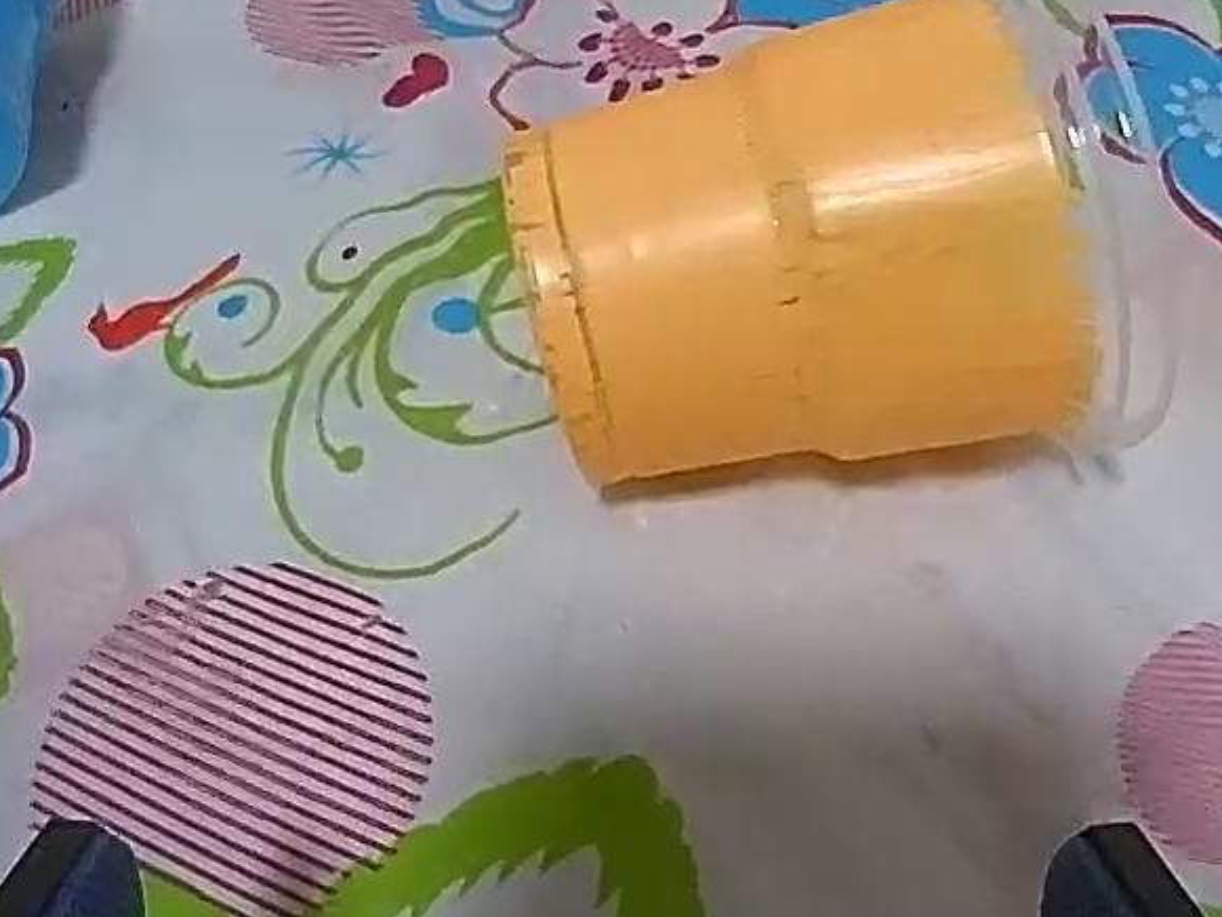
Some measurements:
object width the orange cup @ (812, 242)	0.071m.
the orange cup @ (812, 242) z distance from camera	0.155m.
